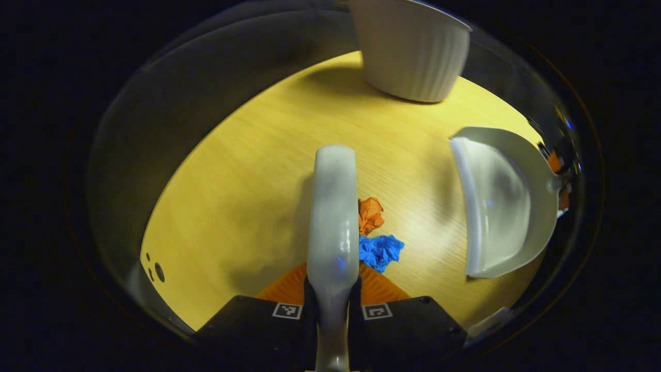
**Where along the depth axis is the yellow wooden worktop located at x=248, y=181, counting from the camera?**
0.198 m

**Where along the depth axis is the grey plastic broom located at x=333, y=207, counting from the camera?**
0.121 m

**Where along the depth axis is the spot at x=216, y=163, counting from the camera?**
0.219 m

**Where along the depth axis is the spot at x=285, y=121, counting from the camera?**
0.234 m

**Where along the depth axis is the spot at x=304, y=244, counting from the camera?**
0.163 m

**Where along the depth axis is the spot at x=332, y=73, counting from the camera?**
0.290 m

